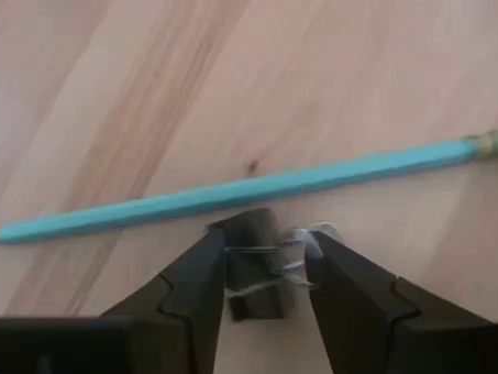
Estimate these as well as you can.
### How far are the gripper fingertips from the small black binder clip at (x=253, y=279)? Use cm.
0.8 centimetres.

